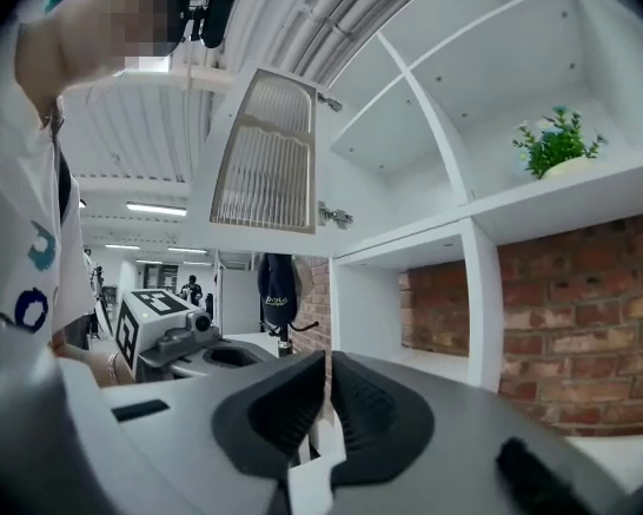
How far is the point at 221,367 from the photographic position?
12.8 cm

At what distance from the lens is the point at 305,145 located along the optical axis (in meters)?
0.432

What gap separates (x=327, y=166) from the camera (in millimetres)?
451

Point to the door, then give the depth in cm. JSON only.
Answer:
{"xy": [264, 152], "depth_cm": 37.2}

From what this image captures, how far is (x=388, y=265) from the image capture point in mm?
430

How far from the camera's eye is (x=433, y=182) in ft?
1.410

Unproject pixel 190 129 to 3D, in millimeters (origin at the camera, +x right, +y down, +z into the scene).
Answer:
(-1511, -1482, 1534)

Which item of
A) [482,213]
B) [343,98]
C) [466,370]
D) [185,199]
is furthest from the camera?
[185,199]

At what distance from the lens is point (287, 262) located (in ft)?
2.148

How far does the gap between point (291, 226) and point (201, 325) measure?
0.251 metres

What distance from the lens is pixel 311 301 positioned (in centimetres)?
116.0

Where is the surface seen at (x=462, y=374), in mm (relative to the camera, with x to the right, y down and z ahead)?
(266, 219, 242)

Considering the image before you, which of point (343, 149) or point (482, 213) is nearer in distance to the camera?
point (482, 213)

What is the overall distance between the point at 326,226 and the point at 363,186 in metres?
0.201

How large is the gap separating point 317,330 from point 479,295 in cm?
101.9

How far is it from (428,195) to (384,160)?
0.175m

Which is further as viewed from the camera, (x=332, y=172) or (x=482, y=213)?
(x=332, y=172)

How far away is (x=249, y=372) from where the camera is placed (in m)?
0.067
